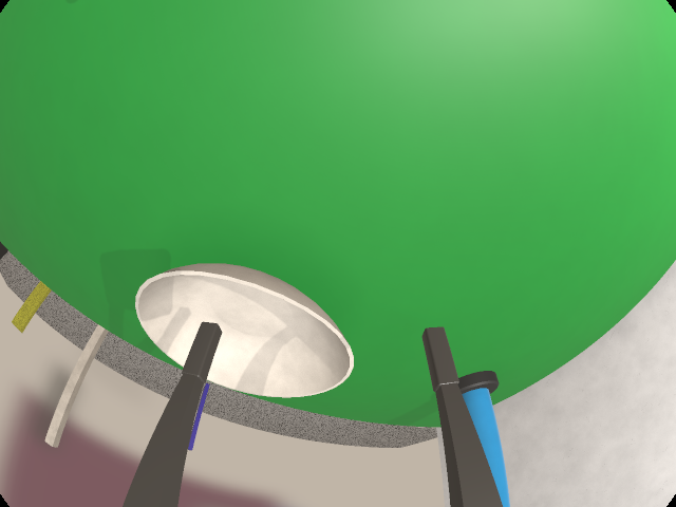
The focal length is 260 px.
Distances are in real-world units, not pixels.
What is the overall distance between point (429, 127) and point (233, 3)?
12.3 centimetres

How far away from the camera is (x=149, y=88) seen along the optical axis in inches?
3.99

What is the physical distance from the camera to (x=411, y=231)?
162mm

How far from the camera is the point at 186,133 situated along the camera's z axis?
122 millimetres

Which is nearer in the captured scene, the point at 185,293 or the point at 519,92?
the point at 519,92

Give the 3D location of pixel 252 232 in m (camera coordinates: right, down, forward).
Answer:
(-0.057, -0.014, 0.166)

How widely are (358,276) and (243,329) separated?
128 mm

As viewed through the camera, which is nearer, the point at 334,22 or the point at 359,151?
the point at 334,22

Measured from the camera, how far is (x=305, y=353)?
0.23 meters

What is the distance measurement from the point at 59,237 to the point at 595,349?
831 millimetres

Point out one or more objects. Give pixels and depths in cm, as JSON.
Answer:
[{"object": "bowl", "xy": [251, 327], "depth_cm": 22.9}]

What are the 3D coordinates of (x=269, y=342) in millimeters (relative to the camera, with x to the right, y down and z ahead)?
(-68, 89, 242)

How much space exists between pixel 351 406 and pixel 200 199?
38.2 centimetres

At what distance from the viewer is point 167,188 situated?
144 mm

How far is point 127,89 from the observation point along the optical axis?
0.10 meters

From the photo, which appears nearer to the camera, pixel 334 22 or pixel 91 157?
pixel 334 22

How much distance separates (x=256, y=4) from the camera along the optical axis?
8.0 centimetres

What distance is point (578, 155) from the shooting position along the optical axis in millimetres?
115
